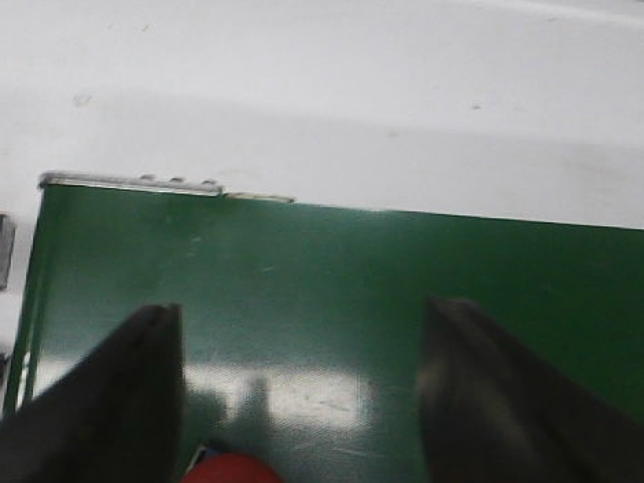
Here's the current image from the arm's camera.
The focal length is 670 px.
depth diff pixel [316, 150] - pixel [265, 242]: 8.6 cm
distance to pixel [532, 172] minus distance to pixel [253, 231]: 10.6 cm
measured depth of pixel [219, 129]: 37.6 cm
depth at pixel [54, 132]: 36.0 cm
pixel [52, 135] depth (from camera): 36.0 cm
